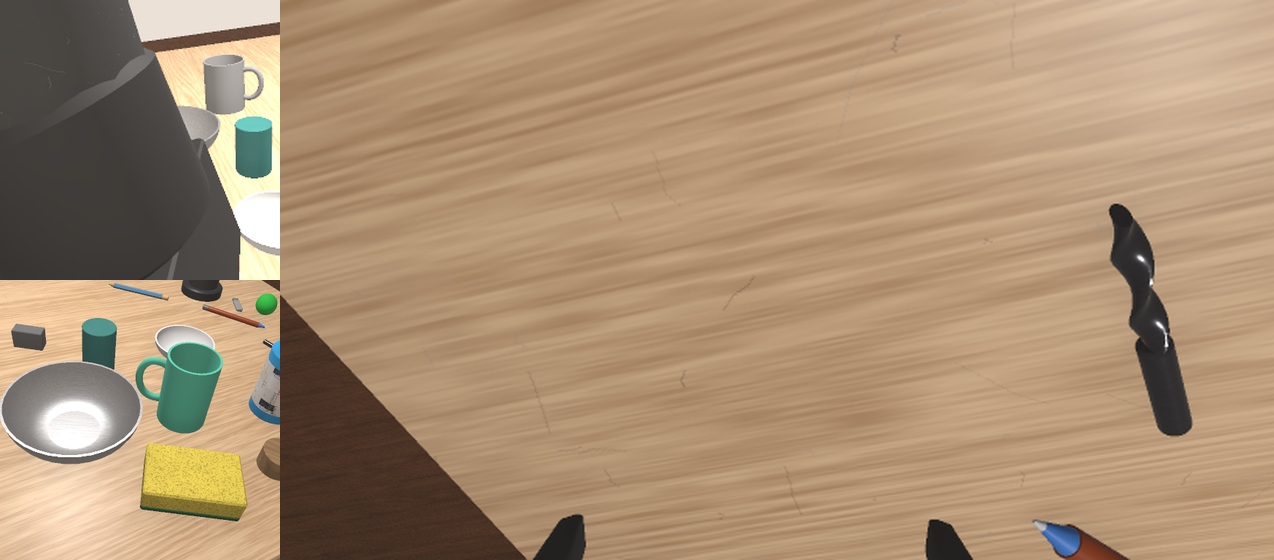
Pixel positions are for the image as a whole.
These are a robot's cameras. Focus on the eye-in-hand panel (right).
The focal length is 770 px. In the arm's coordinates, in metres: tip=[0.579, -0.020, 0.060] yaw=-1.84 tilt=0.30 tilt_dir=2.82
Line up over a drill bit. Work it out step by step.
Drill bit: at (1150, 325)
Going straight down, the gripper lands at: (768, 223)
Offset right in the picture ≈ 0.089 m
Offset up in the picture ≈ -0.020 m
Picture right, in the arm's axes = (cos(yaw), sin(yaw)) = (cos(-1.84), sin(-1.84)) = (-0.266, -0.964)
Picture up, in the arm's axes = (-sin(yaw), cos(yaw)) = (0.964, -0.266)
Move = offset right · picture right + offset up · picture up = 0.089 · (-0.266, -0.964) + (-0.020) · (0.964, -0.266) = (-0.043, -0.080) m
Target = tip + move = (0.579, -0.020) + (-0.043, -0.080) = (0.536, -0.100) m
Distance to move = √((-0.043)² + (-0.080)²) = 0.091 m
Lined up before moving (within 0.02 m)? 0.091 ≥ 0.02, so no
